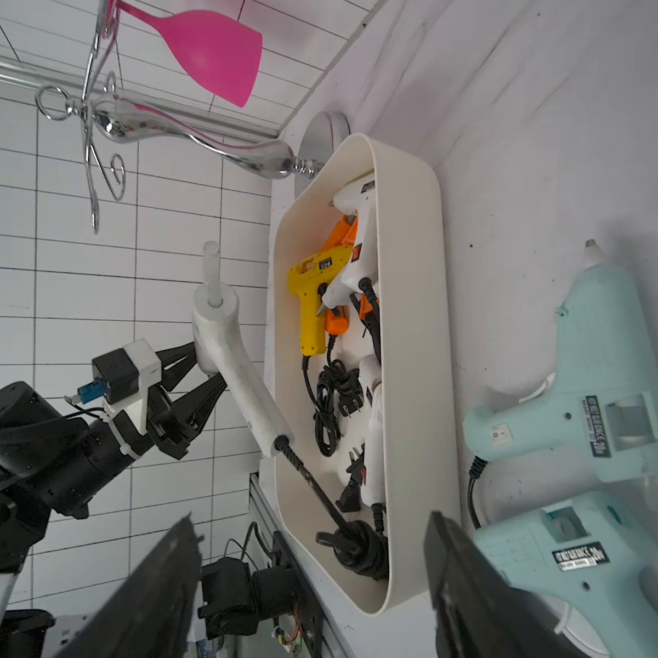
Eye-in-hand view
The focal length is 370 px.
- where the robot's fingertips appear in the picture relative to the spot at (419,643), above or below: above
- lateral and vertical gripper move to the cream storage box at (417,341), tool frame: right 7.5 centimetres and down 4.5 centimetres
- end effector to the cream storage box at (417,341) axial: 18.4 centimetres
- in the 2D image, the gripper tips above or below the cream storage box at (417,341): below
